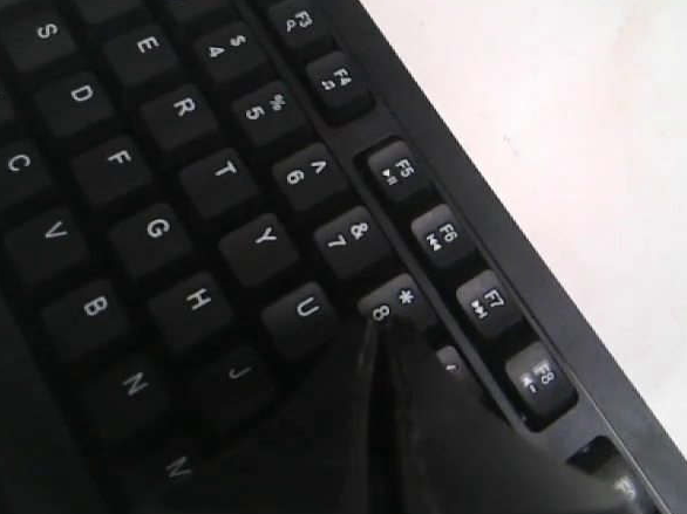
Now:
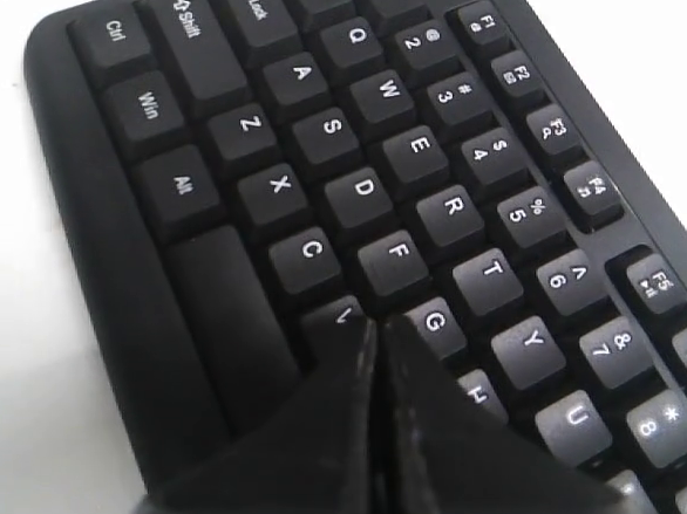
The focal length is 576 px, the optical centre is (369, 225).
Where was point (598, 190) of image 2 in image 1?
[343, 81]
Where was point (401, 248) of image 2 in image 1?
[122, 155]
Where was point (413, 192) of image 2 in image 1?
[140, 96]
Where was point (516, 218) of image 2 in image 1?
[253, 115]
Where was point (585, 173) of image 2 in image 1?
[330, 64]
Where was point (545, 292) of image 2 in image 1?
[282, 189]
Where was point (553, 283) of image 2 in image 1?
[290, 180]
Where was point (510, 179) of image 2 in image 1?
[249, 75]
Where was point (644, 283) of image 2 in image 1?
[386, 172]
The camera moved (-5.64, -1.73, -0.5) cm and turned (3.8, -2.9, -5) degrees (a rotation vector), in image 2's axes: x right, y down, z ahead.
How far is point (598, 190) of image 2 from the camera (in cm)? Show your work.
Match in image 1: (343, 81)
Lens distortion: small
With the camera's turn undone = (343, 81) rotated by (-3.8, 2.9, 5) degrees = (383, 121)
Shift in x = 383 - 598 = -215 px
Pixels from centre = 383 - 369 = 14 px
Depth = (focal length * move right - pixels from centre * move ahead) / shift = (576 * (-5.64) - 14 * (-0.5)) / (-215) = (-3248.64 - (-7)) / (-215) = -3241.64 / (-215) = 15.1 cm
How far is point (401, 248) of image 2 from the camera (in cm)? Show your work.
Match in image 1: (122, 155)
Lens distortion: small
With the camera's turn undone = (122, 155) rotated by (-3.8, 2.9, 5) degrees = (162, 175)
Shift in x = 162 - 401 = -239 px
Pixels from centre = 162 - 369 = -207 px
Depth = (focal length * move right - pixels from centre * move ahead) / shift = (576 * (-5.64) - (-207) * (-0.5)) / (-239) = (-3248.64 - 103.5) / (-239) = -3352.14 / (-239) = 14.0 cm
